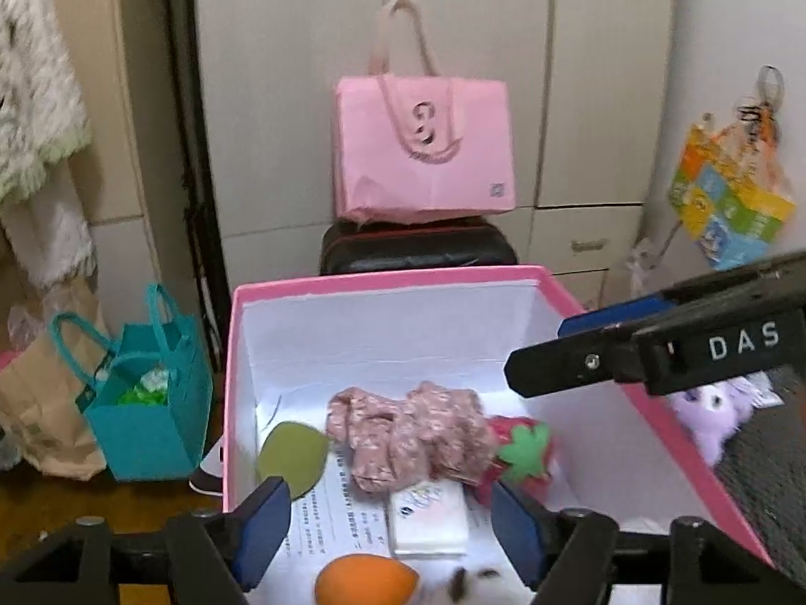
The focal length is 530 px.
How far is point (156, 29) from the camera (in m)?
0.935
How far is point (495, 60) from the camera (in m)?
0.908
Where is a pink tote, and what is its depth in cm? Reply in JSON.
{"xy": [423, 148], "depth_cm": 87.6}
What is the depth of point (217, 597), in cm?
7.1
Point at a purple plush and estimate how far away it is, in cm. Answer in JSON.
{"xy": [712, 411], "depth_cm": 34.6}
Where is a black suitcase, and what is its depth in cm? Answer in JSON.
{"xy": [454, 243], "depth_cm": 92.9}
